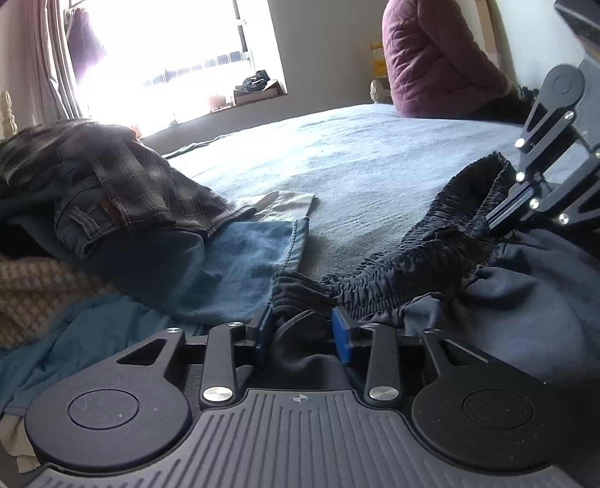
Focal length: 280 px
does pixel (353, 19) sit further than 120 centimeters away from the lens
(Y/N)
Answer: Y
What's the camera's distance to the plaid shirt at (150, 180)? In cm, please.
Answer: 27
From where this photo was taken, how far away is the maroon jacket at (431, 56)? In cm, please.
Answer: 67
